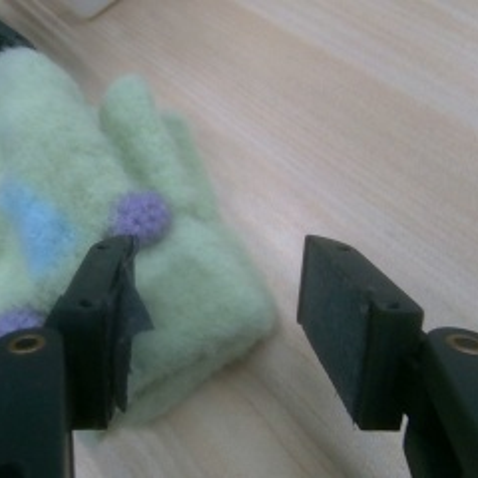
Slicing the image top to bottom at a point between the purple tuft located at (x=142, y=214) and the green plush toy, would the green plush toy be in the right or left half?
left
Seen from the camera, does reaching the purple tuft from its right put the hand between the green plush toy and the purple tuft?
no
